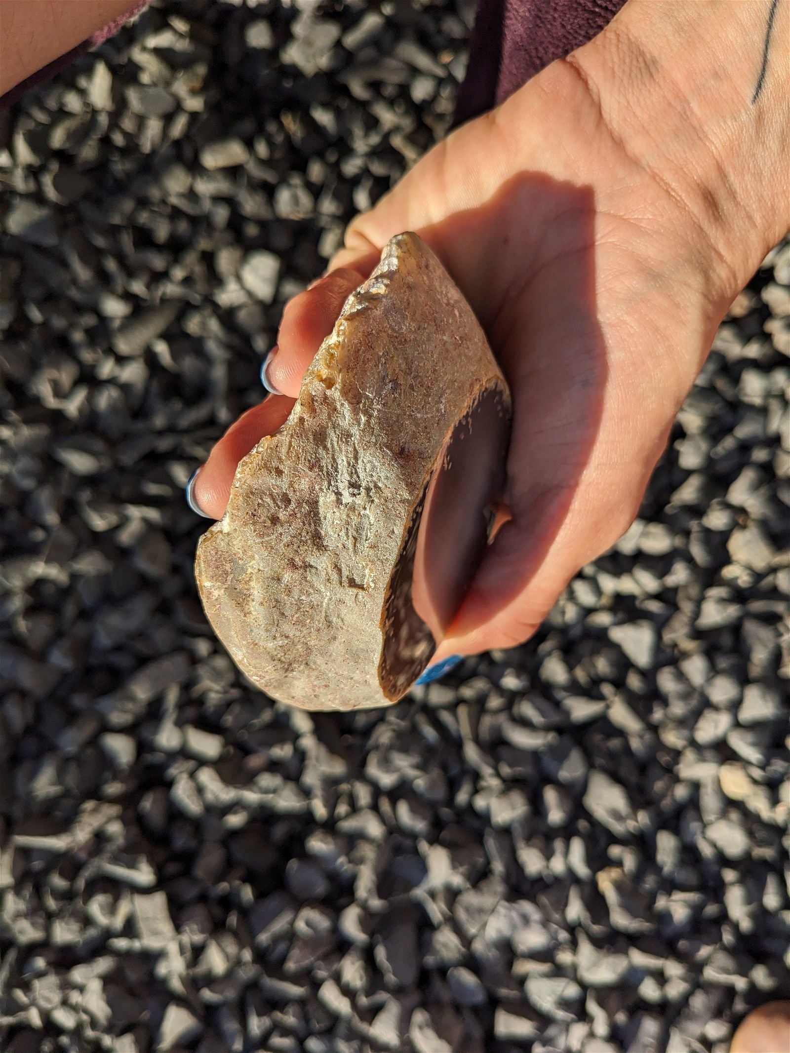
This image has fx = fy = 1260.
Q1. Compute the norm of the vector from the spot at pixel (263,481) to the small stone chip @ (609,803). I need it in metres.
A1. 0.162 m.

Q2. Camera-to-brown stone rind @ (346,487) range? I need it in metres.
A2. 0.278 m.

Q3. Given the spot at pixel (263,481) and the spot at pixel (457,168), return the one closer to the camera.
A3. The spot at pixel (263,481).

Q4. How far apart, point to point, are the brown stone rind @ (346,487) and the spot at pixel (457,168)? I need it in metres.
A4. 0.132 m.

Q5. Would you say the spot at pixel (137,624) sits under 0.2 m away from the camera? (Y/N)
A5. N.

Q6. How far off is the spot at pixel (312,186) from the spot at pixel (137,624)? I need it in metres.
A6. 0.148 m.

